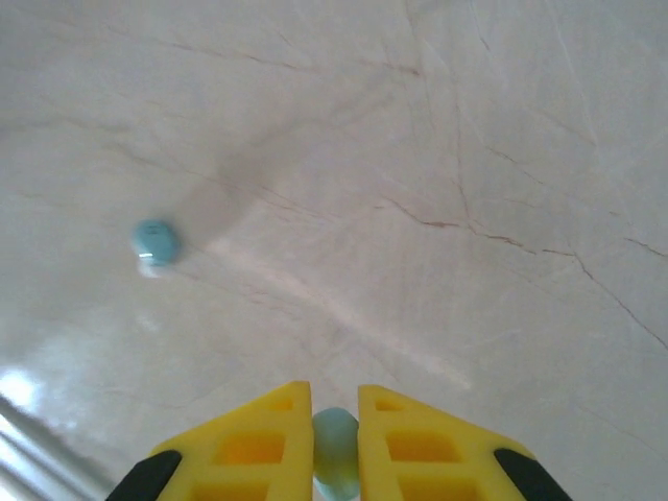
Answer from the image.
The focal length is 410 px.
range offset the spot at (100, 436) behind the counter near (470, 157) ... 10.6 cm.
the spot at (505, 425) vs the small teal earbud near (334, 447) farther ... The spot at (505, 425).
the spot at (627, 400) observed depth ... 14.3 cm.
